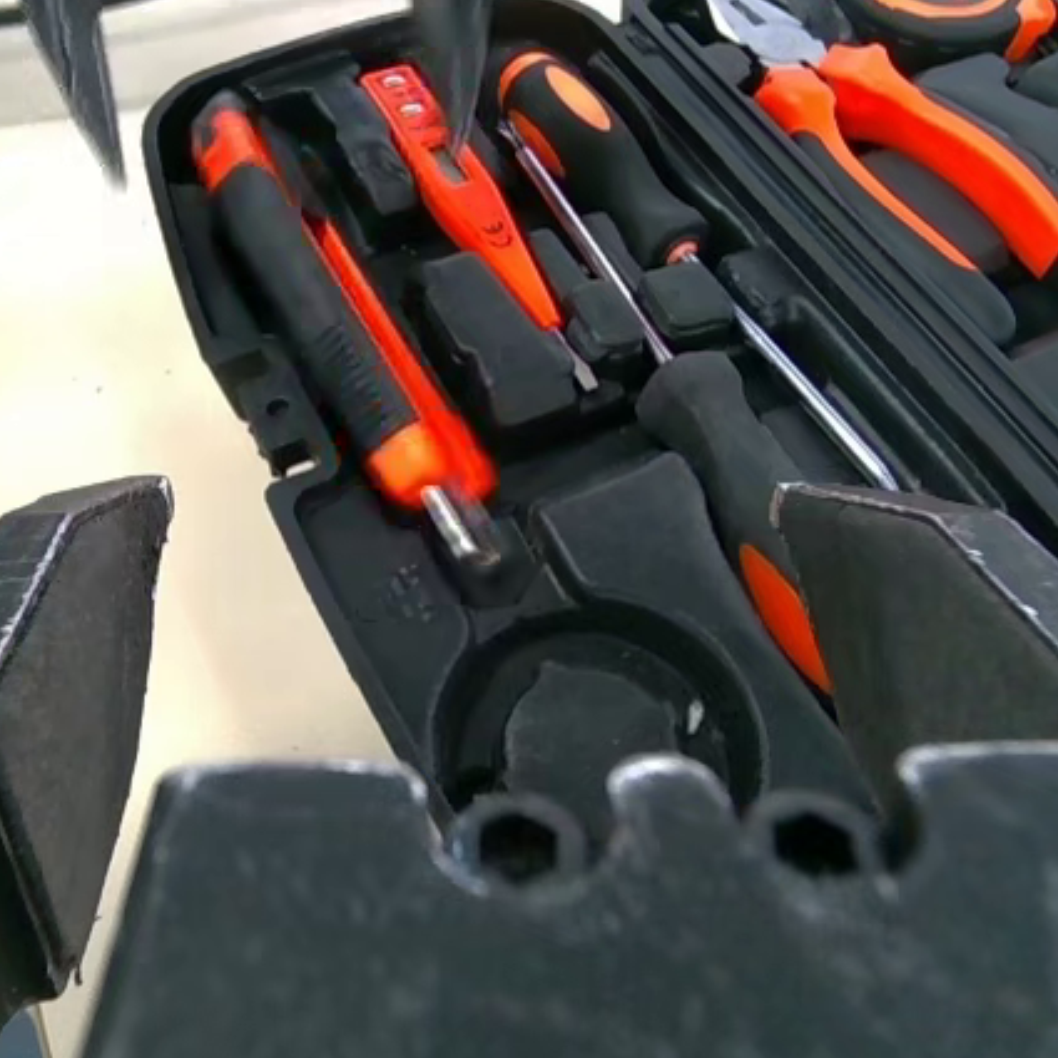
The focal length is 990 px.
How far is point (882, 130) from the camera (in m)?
0.266
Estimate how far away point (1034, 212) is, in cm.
24.2
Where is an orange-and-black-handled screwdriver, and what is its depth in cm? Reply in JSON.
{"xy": [429, 466], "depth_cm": 20.0}
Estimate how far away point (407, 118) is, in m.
0.270
